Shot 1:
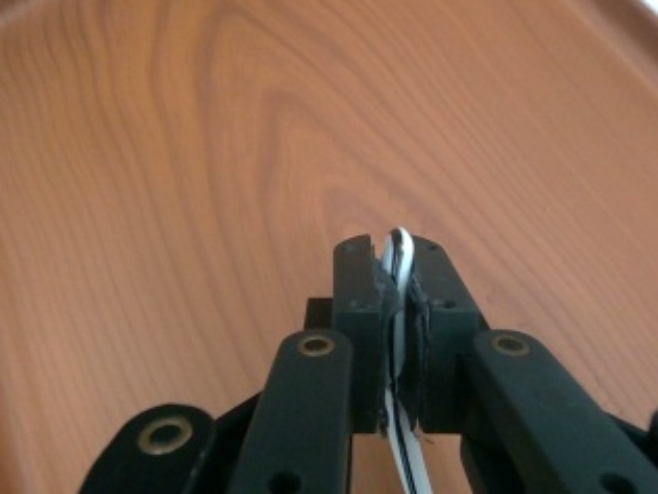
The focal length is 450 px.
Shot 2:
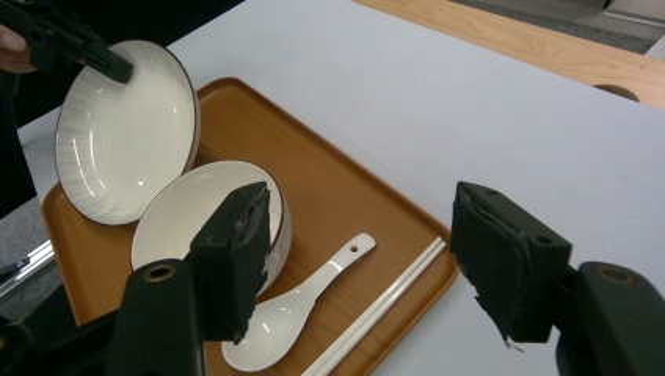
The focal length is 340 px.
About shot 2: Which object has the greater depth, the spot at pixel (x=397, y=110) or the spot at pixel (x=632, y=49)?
the spot at pixel (x=632, y=49)

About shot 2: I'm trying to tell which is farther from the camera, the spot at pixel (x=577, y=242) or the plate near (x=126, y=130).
the plate near (x=126, y=130)

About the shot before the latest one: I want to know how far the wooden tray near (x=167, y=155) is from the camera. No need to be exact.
18 cm

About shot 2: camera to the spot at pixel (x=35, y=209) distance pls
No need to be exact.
144 cm

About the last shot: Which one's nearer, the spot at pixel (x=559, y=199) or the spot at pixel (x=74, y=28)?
the spot at pixel (x=559, y=199)

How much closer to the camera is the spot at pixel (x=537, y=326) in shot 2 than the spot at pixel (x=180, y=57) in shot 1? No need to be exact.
12 cm

